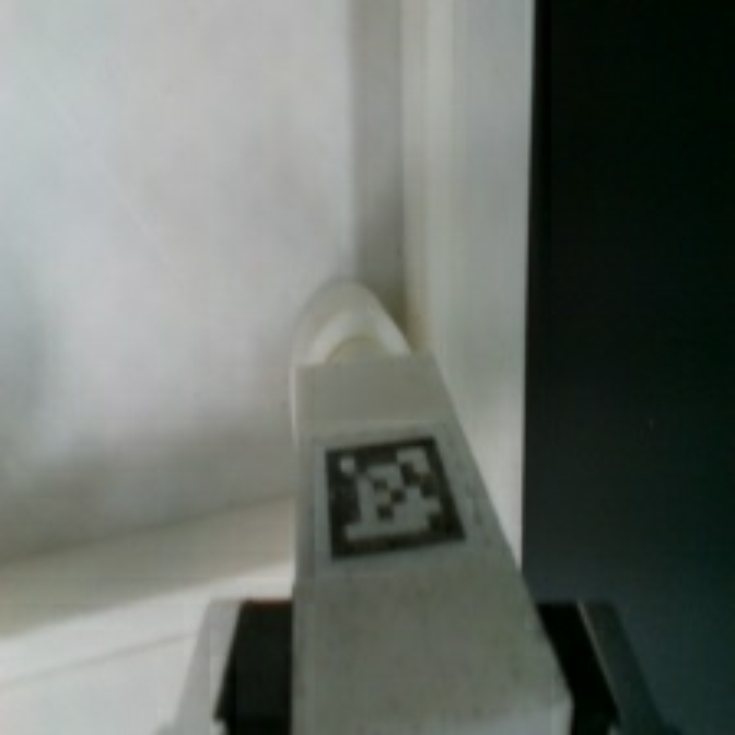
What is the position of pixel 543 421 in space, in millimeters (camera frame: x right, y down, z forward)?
(57, 11, 172)

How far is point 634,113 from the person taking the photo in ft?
0.538

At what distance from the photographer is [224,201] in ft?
0.459

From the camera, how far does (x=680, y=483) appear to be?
0.188m

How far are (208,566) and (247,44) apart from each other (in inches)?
3.03

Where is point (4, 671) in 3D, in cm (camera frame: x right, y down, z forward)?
(-8.6, 4.1, 12.0)

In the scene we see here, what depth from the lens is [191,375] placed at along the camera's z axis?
0.473 feet

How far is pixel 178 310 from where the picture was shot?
0.141 metres

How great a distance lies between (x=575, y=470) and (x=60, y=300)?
0.522 feet

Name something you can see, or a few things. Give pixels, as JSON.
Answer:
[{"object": "leg", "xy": [395, 477]}]

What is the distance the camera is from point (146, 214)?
0.136m

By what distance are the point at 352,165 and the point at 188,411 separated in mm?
60

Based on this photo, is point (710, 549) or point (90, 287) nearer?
point (90, 287)

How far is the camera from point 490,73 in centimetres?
12.4

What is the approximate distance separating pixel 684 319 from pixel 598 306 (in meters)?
0.033

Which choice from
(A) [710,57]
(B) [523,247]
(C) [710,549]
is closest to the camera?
(B) [523,247]

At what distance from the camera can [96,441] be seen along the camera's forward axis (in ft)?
0.464

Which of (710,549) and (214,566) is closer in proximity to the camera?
(214,566)
